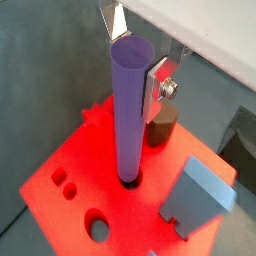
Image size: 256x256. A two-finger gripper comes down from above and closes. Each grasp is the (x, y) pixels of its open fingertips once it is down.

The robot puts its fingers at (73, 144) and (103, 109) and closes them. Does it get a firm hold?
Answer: Yes

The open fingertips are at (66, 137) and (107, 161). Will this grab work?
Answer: No

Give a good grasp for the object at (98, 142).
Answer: [[79, 138], [116, 127]]

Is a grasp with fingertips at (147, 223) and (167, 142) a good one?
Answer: No

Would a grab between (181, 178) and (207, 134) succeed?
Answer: No

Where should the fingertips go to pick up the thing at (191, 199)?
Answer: [[164, 164], [231, 234]]

